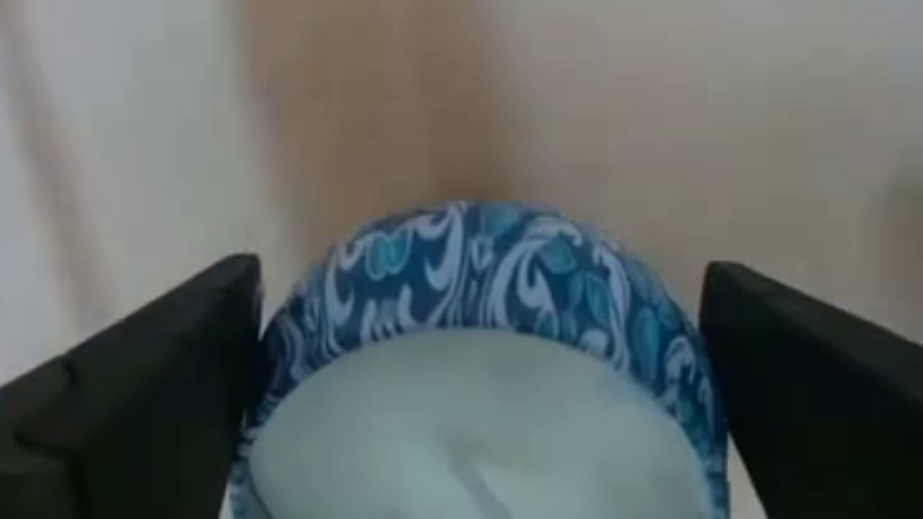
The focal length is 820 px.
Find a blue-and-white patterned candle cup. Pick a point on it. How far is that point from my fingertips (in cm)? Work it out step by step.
Where the fingertips would meet: at (484, 293), depth ~ 10.9 cm
Blue-and-white patterned candle cup: at (482, 465), depth ~ 8.9 cm
Ahead = object depth - fingertip depth = 8.9 - 10.9 = -2.0 cm
Right of the fingertips ~ -0.2 cm
Down from the fingertips ~ 1.6 cm
Straight-line distance = sqrt(ahead**2 + right**2 + down**2) = sqrt((-2.0)**2 + (-0.2)**2 + 1.6**2) = 2.6 cm
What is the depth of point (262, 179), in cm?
12.6
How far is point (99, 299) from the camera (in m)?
0.14
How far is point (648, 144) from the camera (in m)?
0.12
